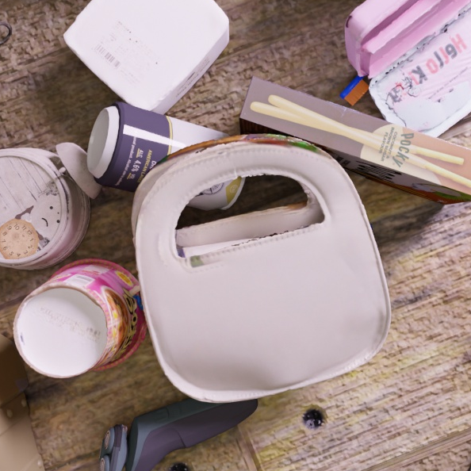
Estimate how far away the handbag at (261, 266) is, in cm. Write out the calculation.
Edges: (257, 134), (257, 399)
Actual size ≈ 20.5 cm
Size in the image = 399 - 134 = 265 px
Focal length ≈ 730 px
Depth = focal length · actual size / size in the image = 730 · 20.5 / 265 = 56.5 cm
